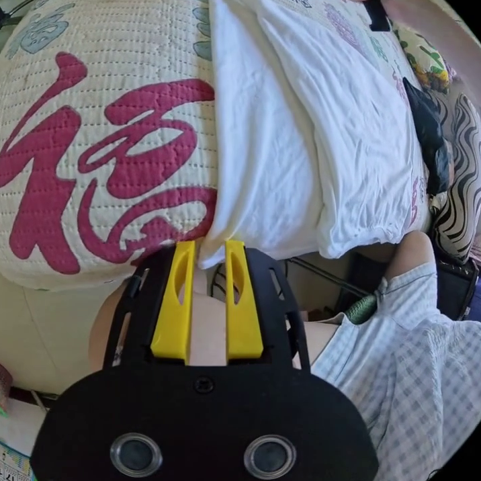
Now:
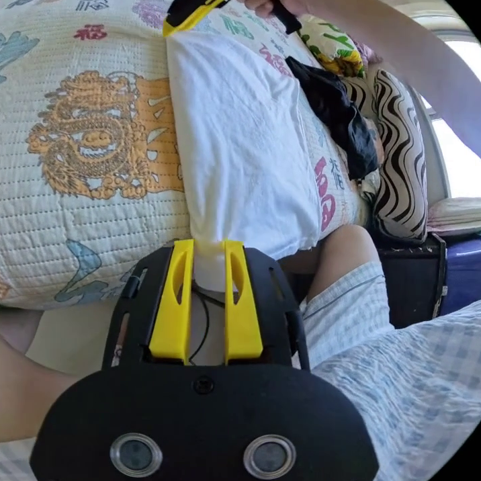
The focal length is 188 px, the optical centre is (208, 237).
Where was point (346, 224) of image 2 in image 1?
[417, 230]
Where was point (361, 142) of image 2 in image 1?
[441, 165]
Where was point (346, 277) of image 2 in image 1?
[414, 269]
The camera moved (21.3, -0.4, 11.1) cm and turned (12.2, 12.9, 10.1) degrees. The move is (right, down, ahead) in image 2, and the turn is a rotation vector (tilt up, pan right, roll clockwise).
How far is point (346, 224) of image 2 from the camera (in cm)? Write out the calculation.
In image 1: (417, 230)
Lens distortion: too large to triangulate
Estimated depth: about 41.6 cm
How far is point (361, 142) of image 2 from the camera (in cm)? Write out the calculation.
In image 1: (441, 165)
Lens distortion: too large to triangulate
Estimated depth: about 42.4 cm
